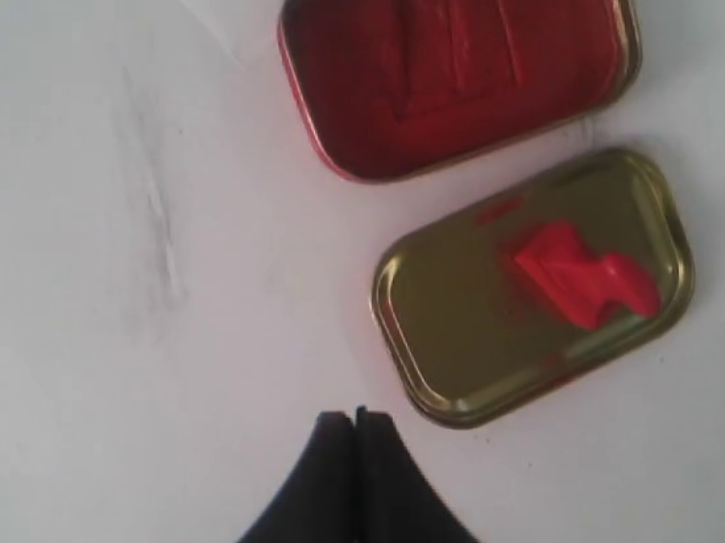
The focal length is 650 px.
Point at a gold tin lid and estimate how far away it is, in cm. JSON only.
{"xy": [485, 326], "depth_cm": 26.8}
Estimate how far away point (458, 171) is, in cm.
26.2
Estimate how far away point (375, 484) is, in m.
0.089
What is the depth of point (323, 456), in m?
0.097
